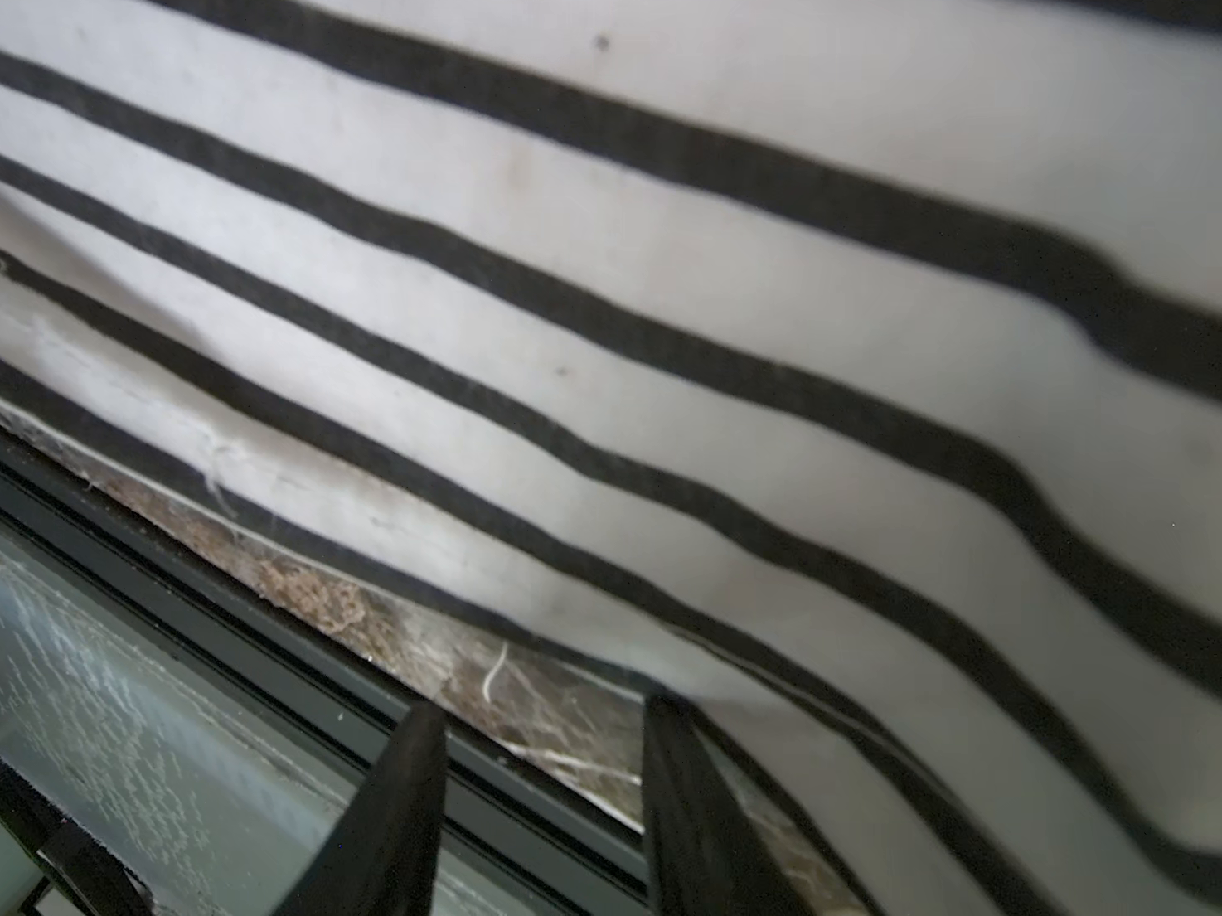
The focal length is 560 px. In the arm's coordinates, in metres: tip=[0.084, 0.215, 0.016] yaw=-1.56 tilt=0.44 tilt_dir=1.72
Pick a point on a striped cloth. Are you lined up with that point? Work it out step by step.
Striped cloth: at (739, 299)
Going straight down, the gripper lands at: (570, 679)
Error right in the image ≈ 0.019 m
Error up in the image ≈ 0.072 m
Image right, in the arm's axes = (cos(yaw), sin(yaw)) = (cos(-1.56), sin(-1.56)) = (0.011, -1.000)
Image up, in the arm's axes = (-sin(yaw), cos(yaw)) = (1.000, 0.011)
Move = error right × image right + error up × image up = 0.019 × (0.011, -1.000) + 0.072 × (1.000, 0.011) = (0.072, -0.018) m
Target = tip + move = (0.084, 0.215) + (0.072, -0.018) = (0.156, 0.197) m
Distance to move = √(0.072² + (-0.018)²) = 0.074 m
Lined up (within 0.02 m)? 0.074 ≥ 0.02, so no
